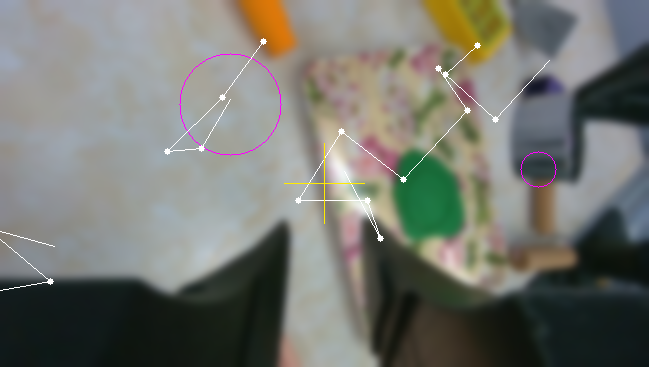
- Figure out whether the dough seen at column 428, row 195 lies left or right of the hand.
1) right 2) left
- 1
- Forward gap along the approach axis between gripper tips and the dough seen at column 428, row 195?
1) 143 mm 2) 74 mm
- 1
